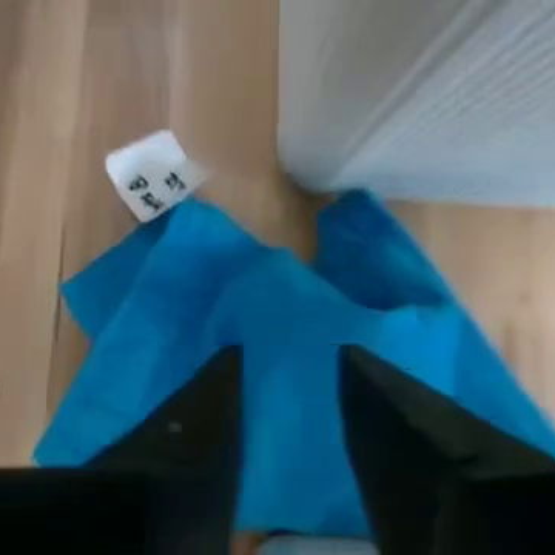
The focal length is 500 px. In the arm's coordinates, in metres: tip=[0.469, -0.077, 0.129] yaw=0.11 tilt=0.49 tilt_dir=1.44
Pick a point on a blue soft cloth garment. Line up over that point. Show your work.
Blue soft cloth garment: at (176, 269)
Spot straight below the gripper: (236, 348)
Error right in the image ≈ -0.028 m
Error up in the image ≈ 0.035 m
Image right, in the arm's axes = (cos(yaw), sin(yaw)) = (cos(0.11), sin(0.11)) = (0.994, 0.110)
Image up, in the arm's axes = (-sin(yaw), cos(yaw)) = (-0.110, 0.994)
Move = error right × image right + error up × image up = -0.028 × (0.994, 0.110) + 0.035 × (-0.110, 0.994) = (-0.032, 0.032) m
Target = tip + move = (0.469, -0.077) + (-0.032, 0.032) = (0.437, -0.045) m
Length of the move = √((-0.032)² + 0.032²) = 0.045 m
Lined up before the move (within 0.02 m)? 0.045 ≥ 0.02, so no
